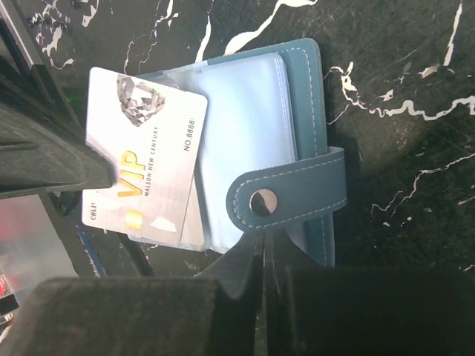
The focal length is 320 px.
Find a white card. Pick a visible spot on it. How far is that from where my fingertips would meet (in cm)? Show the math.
Where the fingertips would meet: pixel (252, 219), depth ≈ 14.9 cm
White card: pixel (145, 115), depth ≈ 15.5 cm
Forward = object depth − fingertip depth = 15.5 − 14.9 = 0.6 cm
Right of the fingertips ≈ -5.2 cm
Down from the fingertips ≈ -5.0 cm
Total distance = √(forward² + right² + down²) = √(0.6² + (-5.2)² + (-5.0)²) = 7.2 cm
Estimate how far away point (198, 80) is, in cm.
15.4
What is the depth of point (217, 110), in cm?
15.1
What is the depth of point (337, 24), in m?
0.118
